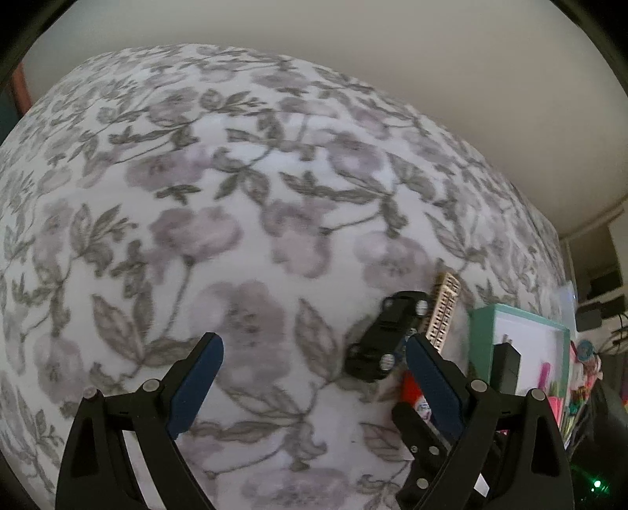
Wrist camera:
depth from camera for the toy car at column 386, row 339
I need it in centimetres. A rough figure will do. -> 14 centimetres, roughly.
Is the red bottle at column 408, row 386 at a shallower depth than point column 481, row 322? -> Yes
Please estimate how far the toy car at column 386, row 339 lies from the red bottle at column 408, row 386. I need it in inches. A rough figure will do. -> Somewhere around 2 inches.
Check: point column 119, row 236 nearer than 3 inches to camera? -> No
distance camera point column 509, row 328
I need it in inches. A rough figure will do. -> I'd estimate 8 inches.
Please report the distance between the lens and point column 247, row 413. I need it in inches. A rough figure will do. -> 5 inches from the camera.
